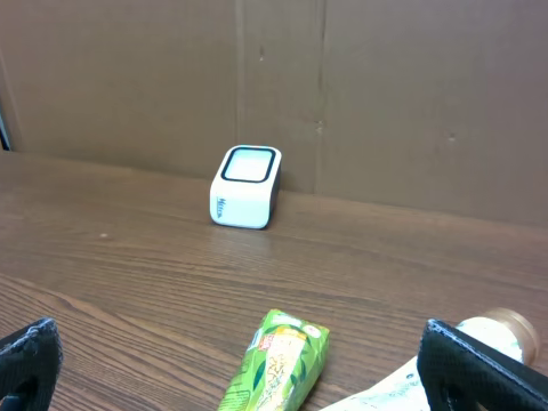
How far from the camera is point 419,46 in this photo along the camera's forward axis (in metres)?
0.518

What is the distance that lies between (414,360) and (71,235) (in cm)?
45.9

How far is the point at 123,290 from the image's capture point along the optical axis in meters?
0.402

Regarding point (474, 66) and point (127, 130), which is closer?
point (474, 66)

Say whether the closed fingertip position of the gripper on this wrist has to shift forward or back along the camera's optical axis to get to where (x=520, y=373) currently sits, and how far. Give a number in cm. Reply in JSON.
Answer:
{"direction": "back", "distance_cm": 2.4}

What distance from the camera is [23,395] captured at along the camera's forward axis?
7.7 cm

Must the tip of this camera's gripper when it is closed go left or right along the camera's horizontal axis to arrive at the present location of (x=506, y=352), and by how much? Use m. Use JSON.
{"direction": "right", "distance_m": 0.180}

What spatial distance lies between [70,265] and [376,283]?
1.217ft

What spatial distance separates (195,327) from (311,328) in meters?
0.120

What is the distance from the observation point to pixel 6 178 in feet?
2.359

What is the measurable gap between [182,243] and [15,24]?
67.5 centimetres

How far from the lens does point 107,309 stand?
0.372 metres

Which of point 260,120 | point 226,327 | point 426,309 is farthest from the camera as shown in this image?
point 260,120

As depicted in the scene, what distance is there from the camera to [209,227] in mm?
539

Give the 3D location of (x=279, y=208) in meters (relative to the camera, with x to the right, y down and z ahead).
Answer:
(0.007, 0.005, 0.604)

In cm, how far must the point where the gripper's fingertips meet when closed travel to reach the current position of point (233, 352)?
25.6

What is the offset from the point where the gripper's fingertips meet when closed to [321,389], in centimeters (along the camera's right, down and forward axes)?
(4.7, 11.3, 20.5)

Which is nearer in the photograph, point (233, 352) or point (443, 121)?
point (233, 352)

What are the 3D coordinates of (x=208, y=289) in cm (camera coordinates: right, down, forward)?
(-7.4, 9.4, 41.0)

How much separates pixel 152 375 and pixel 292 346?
0.125 metres

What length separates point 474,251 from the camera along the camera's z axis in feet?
1.626

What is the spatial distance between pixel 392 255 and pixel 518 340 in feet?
0.638

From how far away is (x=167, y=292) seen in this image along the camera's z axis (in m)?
0.401

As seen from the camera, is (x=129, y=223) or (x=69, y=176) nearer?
(x=129, y=223)

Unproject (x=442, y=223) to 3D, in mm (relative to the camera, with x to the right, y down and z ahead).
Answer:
(244, 26, 567)

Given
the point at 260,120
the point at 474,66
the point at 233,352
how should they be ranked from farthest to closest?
1. the point at 260,120
2. the point at 474,66
3. the point at 233,352

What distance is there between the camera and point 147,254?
47.3 centimetres
